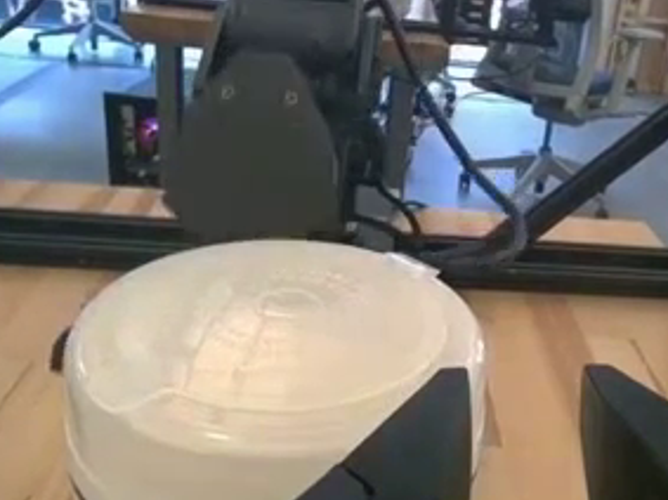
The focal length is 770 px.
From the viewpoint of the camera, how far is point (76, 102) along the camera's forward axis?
391.8cm

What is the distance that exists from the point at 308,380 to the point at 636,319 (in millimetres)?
531

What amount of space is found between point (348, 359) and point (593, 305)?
52.8 cm

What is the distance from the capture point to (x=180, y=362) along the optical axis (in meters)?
0.176

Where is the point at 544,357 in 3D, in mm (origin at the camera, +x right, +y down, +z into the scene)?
(163, 83, 575)

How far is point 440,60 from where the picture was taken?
72.49 inches

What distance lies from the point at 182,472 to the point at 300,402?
0.087ft

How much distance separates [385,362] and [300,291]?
3.5 cm

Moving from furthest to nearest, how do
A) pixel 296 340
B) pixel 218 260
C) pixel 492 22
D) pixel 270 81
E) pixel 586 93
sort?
pixel 586 93 > pixel 492 22 > pixel 270 81 > pixel 218 260 > pixel 296 340

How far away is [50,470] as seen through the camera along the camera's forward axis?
1.507ft

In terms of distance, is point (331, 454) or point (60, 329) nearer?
point (331, 454)

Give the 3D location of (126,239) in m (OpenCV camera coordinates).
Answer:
(-0.180, -0.009, 0.718)

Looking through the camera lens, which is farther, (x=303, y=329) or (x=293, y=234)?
(x=293, y=234)

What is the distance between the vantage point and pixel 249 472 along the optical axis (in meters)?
0.156

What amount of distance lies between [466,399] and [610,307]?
604mm

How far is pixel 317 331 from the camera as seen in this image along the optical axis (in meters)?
0.186

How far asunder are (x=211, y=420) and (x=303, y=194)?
143mm

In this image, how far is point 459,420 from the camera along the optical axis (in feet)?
0.273

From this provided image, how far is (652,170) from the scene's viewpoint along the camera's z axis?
3.427m

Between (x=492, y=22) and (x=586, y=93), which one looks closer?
(x=492, y=22)

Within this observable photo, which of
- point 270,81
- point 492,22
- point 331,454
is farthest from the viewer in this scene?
point 492,22

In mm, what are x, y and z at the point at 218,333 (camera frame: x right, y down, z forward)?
(-26, 19, 183)

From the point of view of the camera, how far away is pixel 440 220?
0.802 metres
